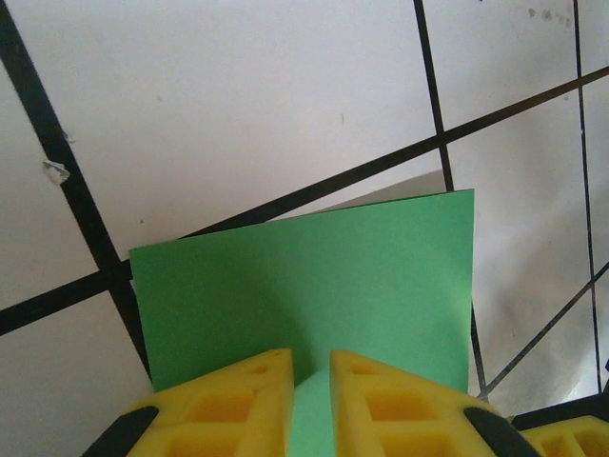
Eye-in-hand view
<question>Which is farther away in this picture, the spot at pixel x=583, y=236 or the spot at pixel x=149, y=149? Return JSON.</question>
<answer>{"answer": "spot at pixel x=583, y=236"}</answer>
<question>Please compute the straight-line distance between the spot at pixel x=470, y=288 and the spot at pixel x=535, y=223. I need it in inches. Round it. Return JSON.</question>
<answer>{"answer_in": 2}</answer>
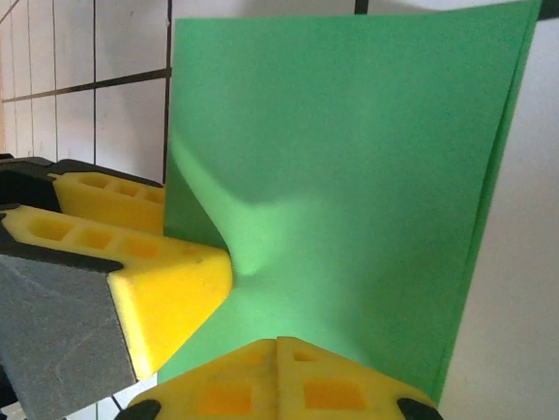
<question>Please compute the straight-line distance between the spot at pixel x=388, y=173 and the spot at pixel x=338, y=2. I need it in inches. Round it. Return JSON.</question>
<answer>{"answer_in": 2}</answer>
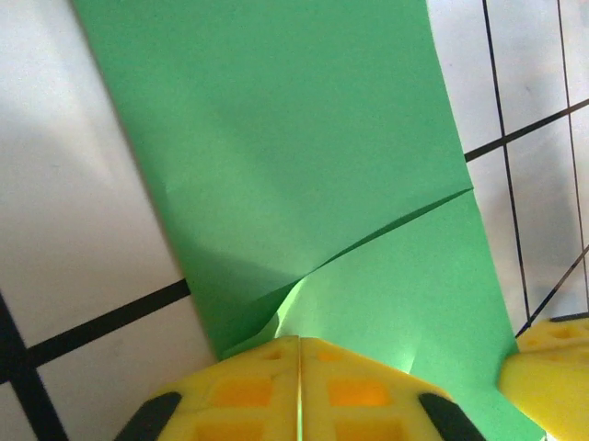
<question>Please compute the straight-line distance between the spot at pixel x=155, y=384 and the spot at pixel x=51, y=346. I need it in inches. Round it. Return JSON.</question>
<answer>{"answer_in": 1}</answer>
